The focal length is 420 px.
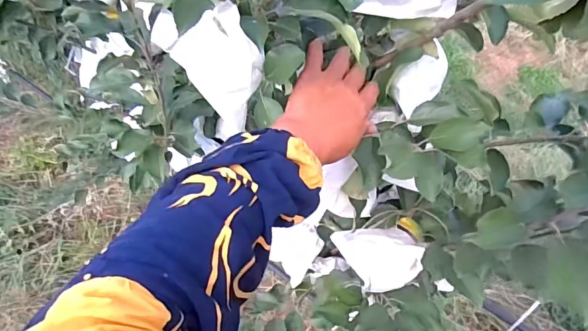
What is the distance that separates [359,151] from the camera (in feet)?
1.540

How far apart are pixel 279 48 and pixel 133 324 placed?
0.255 m

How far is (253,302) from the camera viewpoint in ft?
2.803

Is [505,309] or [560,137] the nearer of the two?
[560,137]

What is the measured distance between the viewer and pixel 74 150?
1112mm

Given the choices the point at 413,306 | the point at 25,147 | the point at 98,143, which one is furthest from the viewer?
the point at 25,147

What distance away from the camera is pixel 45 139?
6.566ft

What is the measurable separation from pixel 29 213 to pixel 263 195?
1924 mm

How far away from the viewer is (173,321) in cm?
25.9

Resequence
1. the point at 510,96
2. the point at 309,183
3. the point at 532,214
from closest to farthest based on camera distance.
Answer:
the point at 309,183, the point at 532,214, the point at 510,96

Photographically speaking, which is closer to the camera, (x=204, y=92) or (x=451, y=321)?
(x=204, y=92)

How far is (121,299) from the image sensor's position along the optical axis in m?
0.239

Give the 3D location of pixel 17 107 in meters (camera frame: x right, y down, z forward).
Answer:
(-0.754, -0.158, 1.153)

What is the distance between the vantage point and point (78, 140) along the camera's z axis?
3.643 ft

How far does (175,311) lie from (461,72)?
2627 millimetres

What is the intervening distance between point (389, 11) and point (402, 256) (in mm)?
360

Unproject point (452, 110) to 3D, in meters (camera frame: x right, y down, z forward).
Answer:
(0.174, -0.061, 0.465)

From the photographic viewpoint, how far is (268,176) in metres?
0.323

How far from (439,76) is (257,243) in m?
0.332

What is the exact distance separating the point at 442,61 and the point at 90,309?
46.2cm

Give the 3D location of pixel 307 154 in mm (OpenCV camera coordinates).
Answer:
(11, -9, 352)

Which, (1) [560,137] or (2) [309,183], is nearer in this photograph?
(2) [309,183]

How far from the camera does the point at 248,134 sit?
355 millimetres
